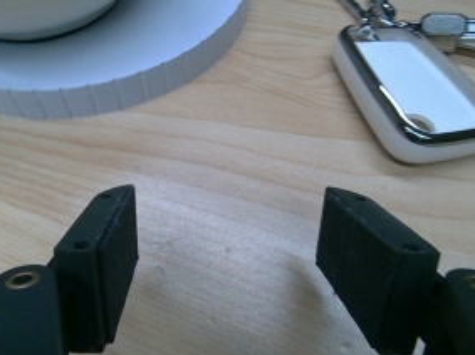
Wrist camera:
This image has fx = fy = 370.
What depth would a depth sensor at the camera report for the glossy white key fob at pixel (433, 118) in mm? 125
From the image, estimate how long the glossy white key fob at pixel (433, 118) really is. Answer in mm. 68
